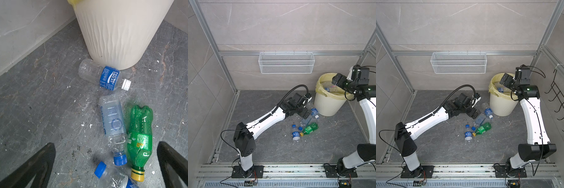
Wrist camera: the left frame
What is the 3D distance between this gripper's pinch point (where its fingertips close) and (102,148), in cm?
23.0

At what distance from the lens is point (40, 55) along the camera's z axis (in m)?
0.42

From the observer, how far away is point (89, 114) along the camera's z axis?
1.100 feet

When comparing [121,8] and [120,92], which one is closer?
[121,8]

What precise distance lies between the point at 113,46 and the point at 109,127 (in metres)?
0.19

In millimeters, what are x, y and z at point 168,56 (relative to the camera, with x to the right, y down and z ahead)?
(280, -132, 354)

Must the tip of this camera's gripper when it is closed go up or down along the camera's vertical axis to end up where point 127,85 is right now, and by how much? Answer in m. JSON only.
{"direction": "up", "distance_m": 0.070}

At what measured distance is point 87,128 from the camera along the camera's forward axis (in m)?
0.32

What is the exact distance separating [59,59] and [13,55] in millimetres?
176

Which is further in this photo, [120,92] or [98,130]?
[120,92]

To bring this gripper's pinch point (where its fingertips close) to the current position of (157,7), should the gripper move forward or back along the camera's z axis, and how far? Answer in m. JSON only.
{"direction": "forward", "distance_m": 0.068}

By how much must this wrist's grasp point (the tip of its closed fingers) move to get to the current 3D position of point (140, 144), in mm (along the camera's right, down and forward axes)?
(98, 63, 143)

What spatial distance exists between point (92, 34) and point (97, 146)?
0.908ft

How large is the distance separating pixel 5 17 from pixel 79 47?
0.752 feet

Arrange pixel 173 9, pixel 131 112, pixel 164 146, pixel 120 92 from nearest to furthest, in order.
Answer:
pixel 164 146 < pixel 131 112 < pixel 120 92 < pixel 173 9

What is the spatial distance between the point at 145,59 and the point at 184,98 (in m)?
0.18

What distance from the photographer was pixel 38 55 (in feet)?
1.39

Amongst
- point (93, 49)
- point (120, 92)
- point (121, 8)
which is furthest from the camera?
point (120, 92)

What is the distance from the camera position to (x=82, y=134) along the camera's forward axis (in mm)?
321

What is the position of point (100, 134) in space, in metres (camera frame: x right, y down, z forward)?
(0.021, 0.111, 0.314)

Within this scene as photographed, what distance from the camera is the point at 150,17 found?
0.18 meters

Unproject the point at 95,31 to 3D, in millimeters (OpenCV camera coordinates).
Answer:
(5, -129, 227)

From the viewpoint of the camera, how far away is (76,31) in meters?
0.44

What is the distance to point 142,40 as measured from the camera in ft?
0.78

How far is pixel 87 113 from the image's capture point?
13.24 inches

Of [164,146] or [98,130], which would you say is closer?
[164,146]

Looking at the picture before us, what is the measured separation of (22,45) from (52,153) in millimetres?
462
